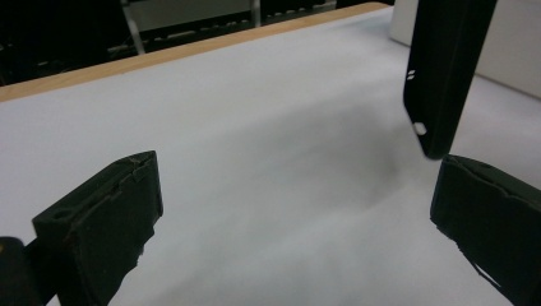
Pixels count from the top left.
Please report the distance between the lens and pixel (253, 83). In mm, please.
346 mm
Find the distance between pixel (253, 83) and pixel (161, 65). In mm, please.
141 mm
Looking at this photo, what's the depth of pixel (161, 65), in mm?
385 mm
